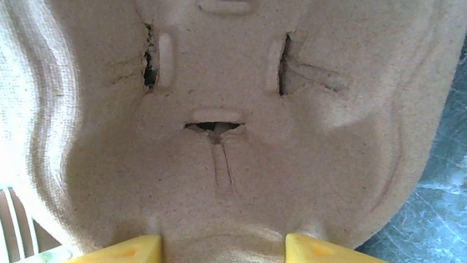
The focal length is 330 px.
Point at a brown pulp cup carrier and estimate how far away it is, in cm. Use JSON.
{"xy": [228, 95], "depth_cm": 10.2}
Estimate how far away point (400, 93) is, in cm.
8.0
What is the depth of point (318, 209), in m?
0.09
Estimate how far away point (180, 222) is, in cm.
8.6
